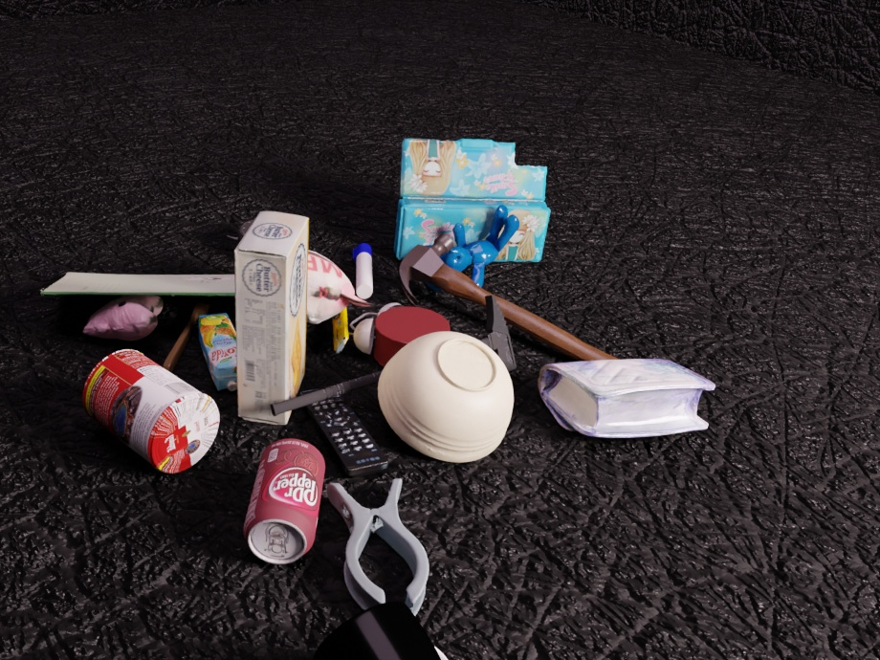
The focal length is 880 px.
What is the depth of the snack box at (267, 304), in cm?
95.0
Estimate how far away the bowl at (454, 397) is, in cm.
93.4
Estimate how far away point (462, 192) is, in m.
1.282
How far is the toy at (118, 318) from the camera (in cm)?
108.4
